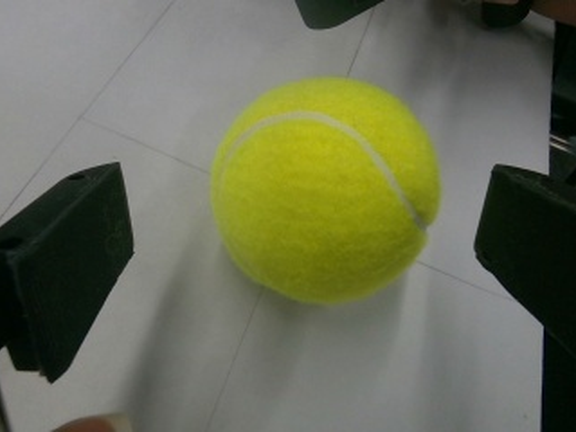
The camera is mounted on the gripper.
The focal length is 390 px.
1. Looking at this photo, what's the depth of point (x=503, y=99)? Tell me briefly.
Looking through the camera, point (x=503, y=99) is about 21.0 centimetres away.
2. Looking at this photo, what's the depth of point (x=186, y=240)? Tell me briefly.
Looking through the camera, point (x=186, y=240) is about 14.2 centimetres away.
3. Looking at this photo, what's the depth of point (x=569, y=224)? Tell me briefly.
Looking through the camera, point (x=569, y=224) is about 7.1 centimetres away.
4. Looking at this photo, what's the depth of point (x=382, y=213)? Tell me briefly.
Looking through the camera, point (x=382, y=213) is about 9.4 centimetres away.
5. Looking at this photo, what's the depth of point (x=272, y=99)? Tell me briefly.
Looking through the camera, point (x=272, y=99) is about 10.6 centimetres away.
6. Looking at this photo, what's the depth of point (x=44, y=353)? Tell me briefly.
Looking through the camera, point (x=44, y=353) is about 6.3 centimetres away.
